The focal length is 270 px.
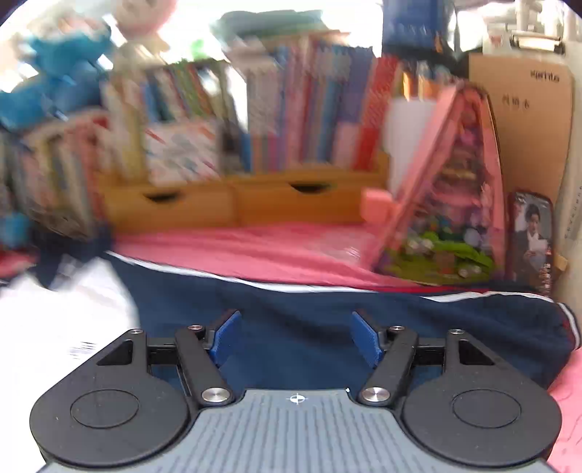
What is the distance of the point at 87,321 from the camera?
21.1 cm

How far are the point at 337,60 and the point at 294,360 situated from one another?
0.43 metres

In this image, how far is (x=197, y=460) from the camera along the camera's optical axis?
35 mm

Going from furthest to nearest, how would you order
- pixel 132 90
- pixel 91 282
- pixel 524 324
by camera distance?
1. pixel 132 90
2. pixel 91 282
3. pixel 524 324

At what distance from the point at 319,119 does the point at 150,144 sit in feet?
0.97

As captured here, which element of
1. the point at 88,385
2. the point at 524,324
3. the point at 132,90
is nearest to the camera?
the point at 88,385

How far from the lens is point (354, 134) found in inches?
15.97

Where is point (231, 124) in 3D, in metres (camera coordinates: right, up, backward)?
(-0.107, 0.205, -0.403)

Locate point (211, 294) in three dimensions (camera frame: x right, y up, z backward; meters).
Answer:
(-0.081, -0.041, -0.246)

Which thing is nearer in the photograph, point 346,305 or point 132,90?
point 346,305

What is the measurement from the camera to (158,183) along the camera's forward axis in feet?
1.40

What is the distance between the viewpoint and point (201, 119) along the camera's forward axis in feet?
1.32

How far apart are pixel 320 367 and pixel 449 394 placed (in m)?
0.14

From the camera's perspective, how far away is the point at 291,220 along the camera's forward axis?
0.45 meters

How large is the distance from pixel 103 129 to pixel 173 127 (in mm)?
176

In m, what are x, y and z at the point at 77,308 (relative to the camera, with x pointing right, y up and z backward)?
(-0.245, -0.064, -0.225)

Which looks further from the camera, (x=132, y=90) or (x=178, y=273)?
(x=132, y=90)

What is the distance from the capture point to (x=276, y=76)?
1.245 feet

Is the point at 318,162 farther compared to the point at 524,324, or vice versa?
the point at 318,162

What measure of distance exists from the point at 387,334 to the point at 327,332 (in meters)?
0.12

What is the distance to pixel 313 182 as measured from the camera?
426 millimetres

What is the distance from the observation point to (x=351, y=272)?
0.31 m

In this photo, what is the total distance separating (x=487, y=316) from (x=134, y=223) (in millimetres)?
538
